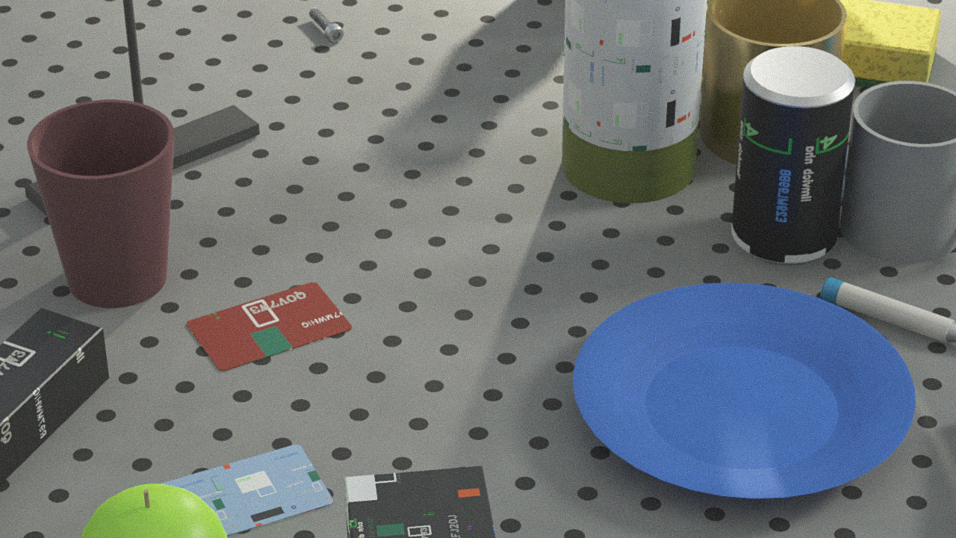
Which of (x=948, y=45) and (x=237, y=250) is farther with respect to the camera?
(x=948, y=45)

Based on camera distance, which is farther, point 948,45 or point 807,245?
point 948,45

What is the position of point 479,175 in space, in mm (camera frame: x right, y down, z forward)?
(1, -61, 1476)

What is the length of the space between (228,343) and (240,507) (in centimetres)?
14.5

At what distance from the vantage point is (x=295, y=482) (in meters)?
1.231

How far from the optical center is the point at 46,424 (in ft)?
4.122

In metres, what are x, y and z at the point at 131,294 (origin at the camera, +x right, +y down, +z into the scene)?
(-0.208, 0.015, 1.356)

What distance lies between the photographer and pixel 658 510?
121.3 cm

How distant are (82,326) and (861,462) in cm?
44.3

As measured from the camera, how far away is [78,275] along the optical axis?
134.8 cm

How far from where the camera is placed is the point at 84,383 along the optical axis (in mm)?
1282

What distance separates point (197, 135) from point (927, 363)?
502mm

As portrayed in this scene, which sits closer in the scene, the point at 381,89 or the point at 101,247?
the point at 101,247

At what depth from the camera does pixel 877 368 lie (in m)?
1.288

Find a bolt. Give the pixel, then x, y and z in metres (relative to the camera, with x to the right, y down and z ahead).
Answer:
(327, 26), at (-0.107, -0.173, 1.610)

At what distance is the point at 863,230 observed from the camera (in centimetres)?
139.7

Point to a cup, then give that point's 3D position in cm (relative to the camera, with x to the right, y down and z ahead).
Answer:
[107, 210], at (-21.4, -3.4, 130.7)

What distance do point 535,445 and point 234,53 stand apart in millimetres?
473

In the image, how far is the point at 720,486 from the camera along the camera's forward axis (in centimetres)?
120.4
